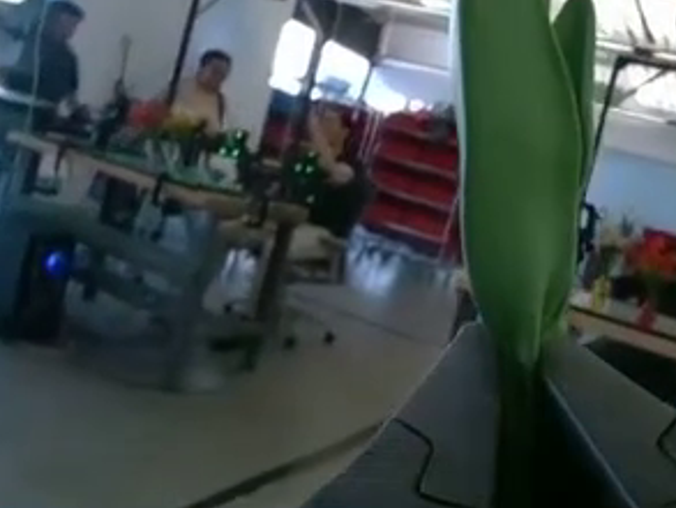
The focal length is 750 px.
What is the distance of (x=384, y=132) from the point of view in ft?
16.80

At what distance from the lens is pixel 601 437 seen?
0.222 ft

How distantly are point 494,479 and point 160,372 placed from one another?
11.034 ft

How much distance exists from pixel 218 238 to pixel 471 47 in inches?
126.39

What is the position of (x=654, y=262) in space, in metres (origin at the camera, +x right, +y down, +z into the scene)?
(1.108, 0.028, 2.500)

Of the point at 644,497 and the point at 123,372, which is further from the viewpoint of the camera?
the point at 123,372

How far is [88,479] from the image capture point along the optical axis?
236.6 cm

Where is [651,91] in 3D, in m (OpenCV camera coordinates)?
(2.038, -1.062, 4.606)

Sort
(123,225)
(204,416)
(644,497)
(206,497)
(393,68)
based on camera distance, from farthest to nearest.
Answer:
(393,68) → (123,225) → (204,416) → (206,497) → (644,497)

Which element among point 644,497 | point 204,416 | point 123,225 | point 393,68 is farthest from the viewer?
point 393,68

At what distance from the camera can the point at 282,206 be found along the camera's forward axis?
3.43 m

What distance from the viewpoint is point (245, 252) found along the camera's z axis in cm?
356.5

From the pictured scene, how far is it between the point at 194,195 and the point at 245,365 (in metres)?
0.94

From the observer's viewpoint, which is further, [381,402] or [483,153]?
[381,402]

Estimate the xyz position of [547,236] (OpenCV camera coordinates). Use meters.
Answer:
(0.027, -0.002, 0.093)

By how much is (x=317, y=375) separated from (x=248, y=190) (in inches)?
39.64

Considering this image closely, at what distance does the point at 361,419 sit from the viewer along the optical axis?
331.7cm

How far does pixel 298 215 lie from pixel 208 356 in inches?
30.67

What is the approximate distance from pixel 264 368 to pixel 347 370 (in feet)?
1.62

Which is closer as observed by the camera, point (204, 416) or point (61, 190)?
point (204, 416)

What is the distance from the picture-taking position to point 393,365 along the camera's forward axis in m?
4.21

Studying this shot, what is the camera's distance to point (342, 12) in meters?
4.87

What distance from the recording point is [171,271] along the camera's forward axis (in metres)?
3.25
